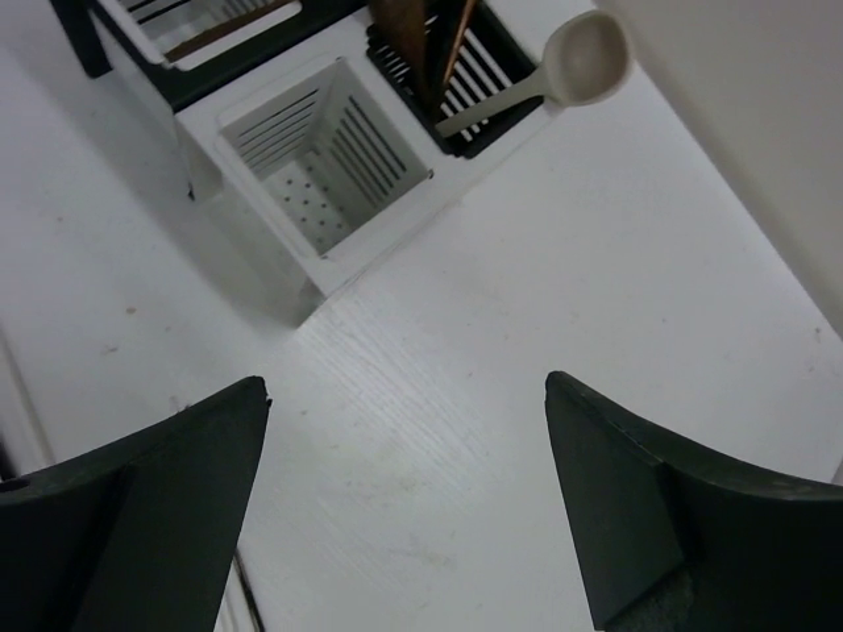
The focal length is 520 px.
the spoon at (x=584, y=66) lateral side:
right
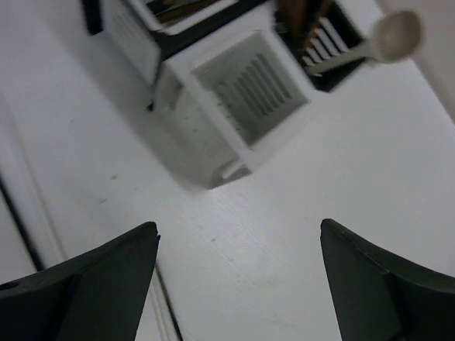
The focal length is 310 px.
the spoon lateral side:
right
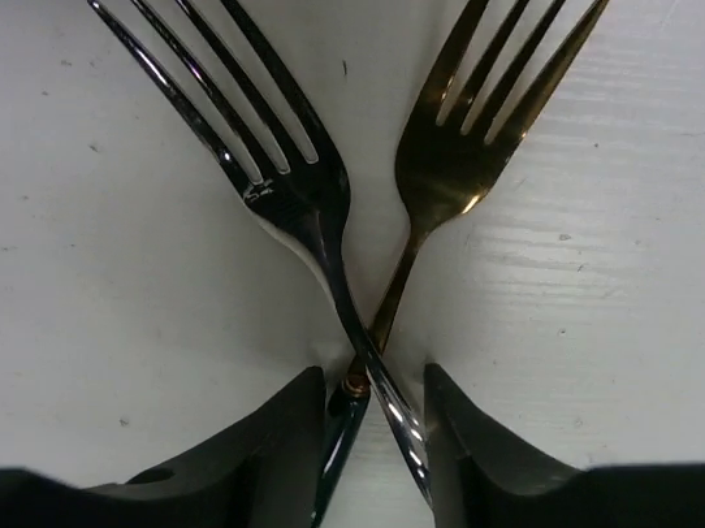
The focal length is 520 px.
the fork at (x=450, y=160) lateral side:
right
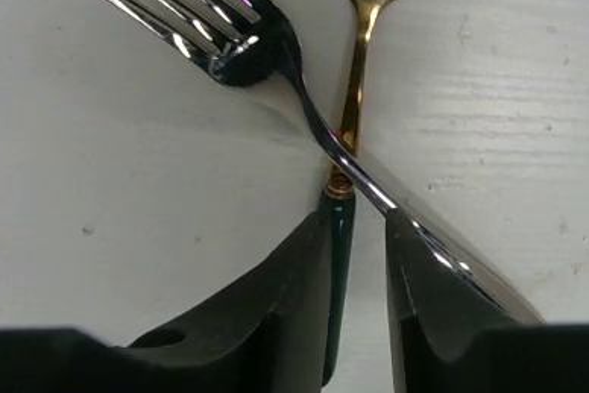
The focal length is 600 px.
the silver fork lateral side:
left
